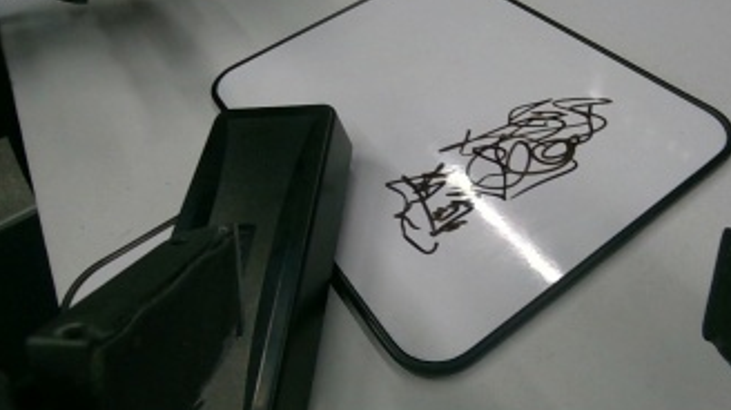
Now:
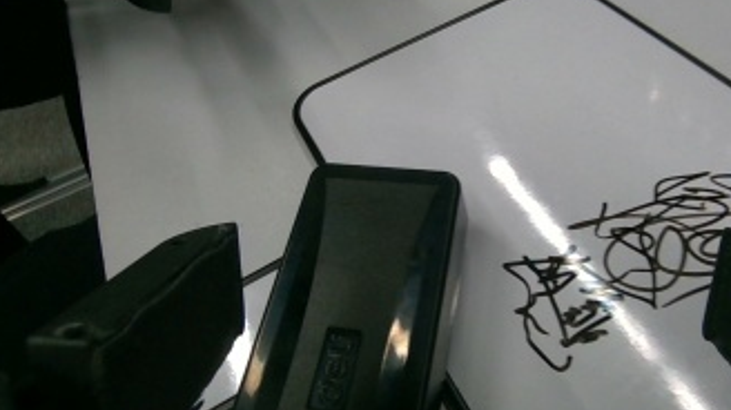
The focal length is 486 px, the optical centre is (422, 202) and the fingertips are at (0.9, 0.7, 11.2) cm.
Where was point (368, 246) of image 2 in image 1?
[261, 164]
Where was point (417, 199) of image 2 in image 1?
[301, 126]
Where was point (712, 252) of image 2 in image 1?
[550, 155]
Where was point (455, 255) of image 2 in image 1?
[334, 166]
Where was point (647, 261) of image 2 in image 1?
[500, 168]
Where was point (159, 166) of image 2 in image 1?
[91, 147]
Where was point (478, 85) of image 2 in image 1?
[370, 53]
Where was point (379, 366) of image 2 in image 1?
[268, 247]
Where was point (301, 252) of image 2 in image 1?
[207, 175]
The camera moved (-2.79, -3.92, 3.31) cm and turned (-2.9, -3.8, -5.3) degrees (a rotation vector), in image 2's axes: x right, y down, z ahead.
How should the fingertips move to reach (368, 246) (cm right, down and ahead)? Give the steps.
Match in image 1: (261, 164)
Lens distortion: small
With the camera's turn undone = (261, 164) rotated by (2.9, 3.8, 5.3) degrees = (300, 127)
Parallax in y = 127 - 246 = -119 px
Pixels from centre = 127 - 202 = -75 px
Depth = (focal length * move down - pixels from centre * move ahead) / parallax = (486 * (-3.92) - (-75) * 3.31) / (-119) = (-1905.12 - (-248.25)) / (-119) = -1656.87 / (-119) = 13.9 cm
Right of the camera = (x - centre x) * depth / focal length = (368 - 422) * 13.9 / 486 = -1.5 cm
Down from the camera = (y - centre y) * depth / focal length = (246 - 202) * 13.9 / 486 = 1.3 cm
From the fingertips = (right, down, depth) - fingertips = (-1.5, 1.3, 13.9) - (0.9, 0.7, 11.2) = (-2.4, 0.6, 2.7) cm
If I closed now, would that point be between the fingertips? no
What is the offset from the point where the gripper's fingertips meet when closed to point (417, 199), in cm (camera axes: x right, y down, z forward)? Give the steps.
Match in image 1: (301, 126)
Lens distortion: small
With the camera's turn undone = (301, 126) rotated by (2.9, 3.8, 5.3) degrees = (342, 92)
Parallax in y = 92 - 199 = -107 px
Pixels from centre = 92 - 202 = -110 px
Depth = (focal length * move down - pixels from centre * move ahead) / parallax = (486 * (-3.92) - (-110) * 3.31) / (-107) = (-1905.12 - (-364.1)) / (-107) = -1541.02 / (-107) = 14.4 cm
Right of the camera = (x - centre x) * depth / focal length = (417 - 422) * 14.4 / 486 = -0.1 cm
Down from the camera = (y - centre y) * depth / focal length = (199 - 202) * 14.4 / 486 = -0.1 cm
From the fingertips = (right, down, depth) - fingertips = (-0.1, -0.1, 14.4) - (0.9, 0.7, 11.2) = (-1.0, -0.8, 3.2) cm
If I closed now, would that point be between the fingertips? no
